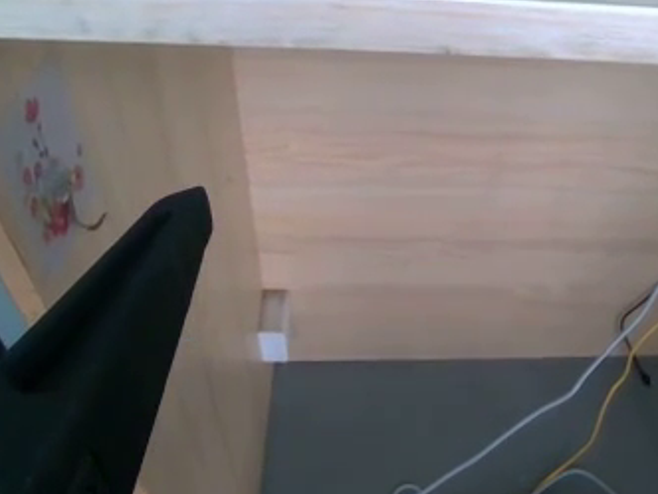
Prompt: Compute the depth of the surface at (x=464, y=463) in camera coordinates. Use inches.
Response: It's 42.2 inches away.

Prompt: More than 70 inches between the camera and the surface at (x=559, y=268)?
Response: nope

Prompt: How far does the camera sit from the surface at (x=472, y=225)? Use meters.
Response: 0.944 meters.

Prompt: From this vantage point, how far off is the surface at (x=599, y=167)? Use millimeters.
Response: I'd say 857 millimeters.

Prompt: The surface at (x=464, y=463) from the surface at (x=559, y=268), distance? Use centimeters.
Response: About 36.1 centimeters apart.

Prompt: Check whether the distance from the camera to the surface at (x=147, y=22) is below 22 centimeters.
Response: yep

